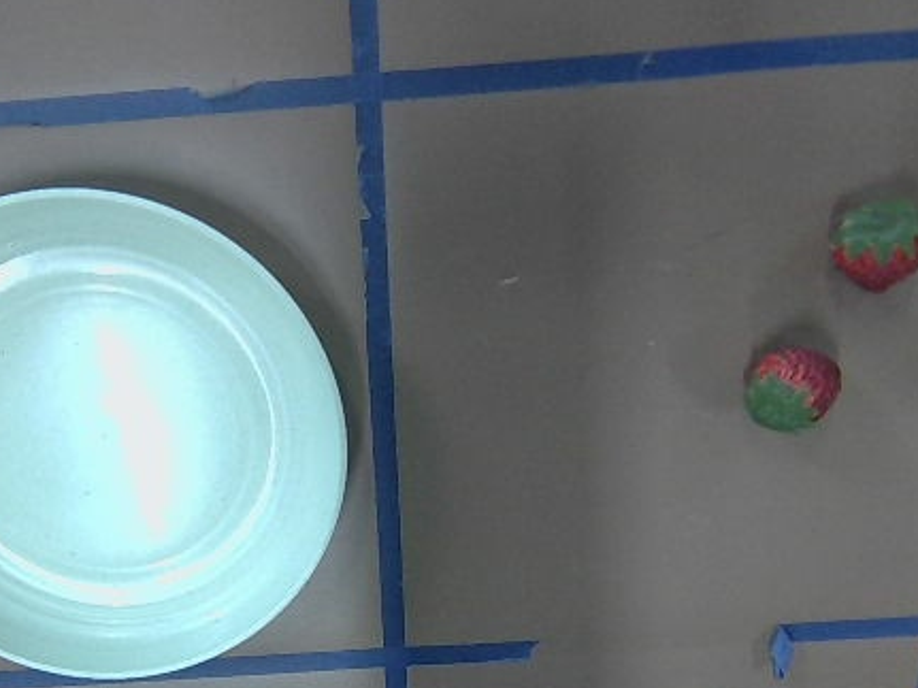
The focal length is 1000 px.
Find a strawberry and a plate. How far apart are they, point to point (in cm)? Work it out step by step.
Strawberry: at (878, 237), depth ≈ 35.0 cm
Plate: at (88, 422), depth ≈ 39.7 cm
Gap across the image ≈ 29.6 cm
Depth gap = 39.7 - 35.0 = 4.7 cm
Distance = √(gap across the image² + depth gap²) = √(29.6² + 4.7²) = 30.0 cm
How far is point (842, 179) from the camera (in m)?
0.37
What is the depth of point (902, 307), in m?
0.39
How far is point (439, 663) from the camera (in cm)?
44.2
